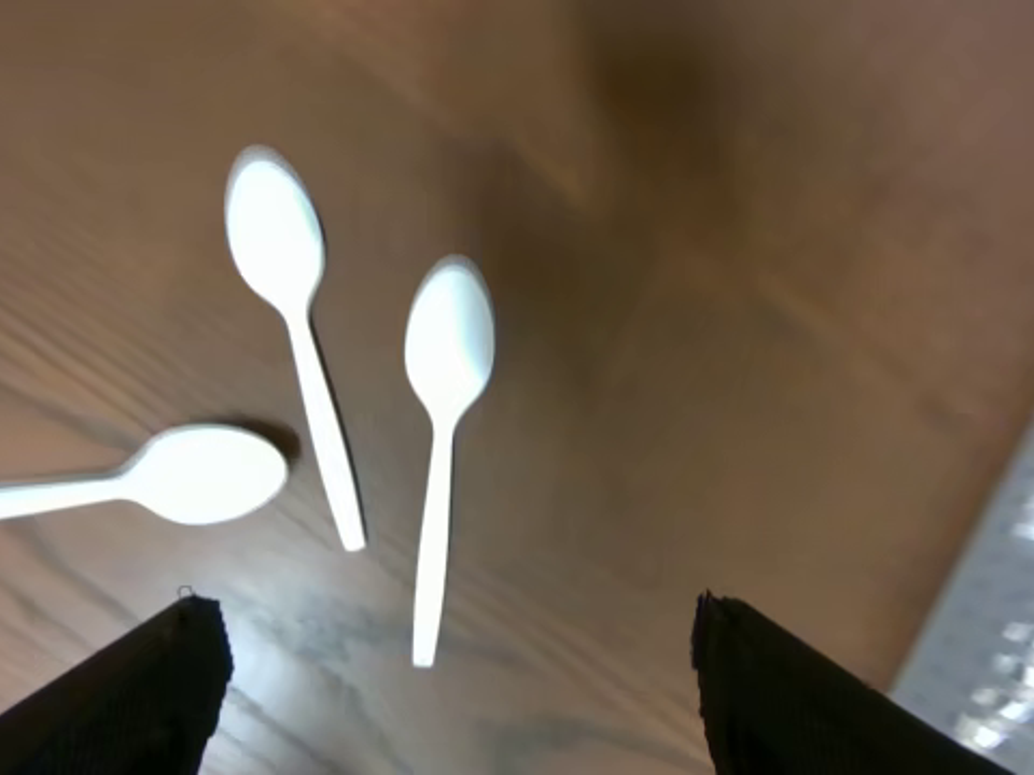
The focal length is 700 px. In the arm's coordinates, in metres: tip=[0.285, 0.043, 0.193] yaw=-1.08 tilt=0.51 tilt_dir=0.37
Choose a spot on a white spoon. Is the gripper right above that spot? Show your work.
White spoon: at (272, 222)
Where the gripper would land: (417, 492)
Offset right in the image ≈ -0.063 m
Offset up in the image ≈ 0.113 m
Image right, in the arm's axes = (cos(yaw), sin(yaw)) = (cos(-1.08), sin(-1.08)) = (0.471, -0.882)
Image up, in the arm's axes = (-sin(yaw), cos(yaw)) = (0.882, 0.471)
Move = offset right × image right + offset up × image up = -0.063 × (0.471, -0.882) + 0.113 × (0.882, 0.471) = (0.070, 0.109) m
Goal = tip + move = (0.285, 0.043) + (0.070, 0.109) = (0.355, 0.152) m
Length of the move = √(0.070² + 0.109²) = 0.130 m
Lined up (within 0.02 m)? 0.130 ≥ 0.02, so no
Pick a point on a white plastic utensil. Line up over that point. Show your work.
White plastic utensil: at (205, 472)
Where the gripper would land: (417, 492)
Offset right in the image ≈ -0.086 m
Offset up in the image ≈ 0.009 m
Image right, in the arm's axes = (cos(yaw), sin(yaw)) = (cos(-1.08), sin(-1.08)) = (0.471, -0.882)
Image up, in the arm's axes = (-sin(yaw), cos(yaw)) = (0.882, 0.471)
Move = offset right × image right + offset up × image up = -0.086 × (0.471, -0.882) + 0.009 × (0.882, 0.471) = (-0.033, 0.080) m
Goal = tip + move = (0.285, 0.043) + (-0.033, 0.080) = (0.252, 0.123) m
Length of the move = √((-0.033)² + 0.080²) = 0.087 m
Lined up before moving (within 0.02 m)? 0.087 ≥ 0.02, so no
